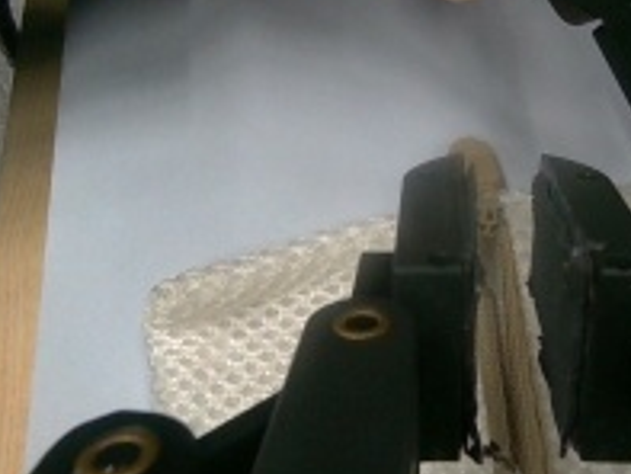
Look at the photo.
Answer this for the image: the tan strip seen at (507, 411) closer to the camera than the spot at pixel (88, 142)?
Yes
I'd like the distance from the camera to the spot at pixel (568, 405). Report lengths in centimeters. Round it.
Approximately 8 centimeters.
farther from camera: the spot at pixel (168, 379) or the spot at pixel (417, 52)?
Farther: the spot at pixel (417, 52)
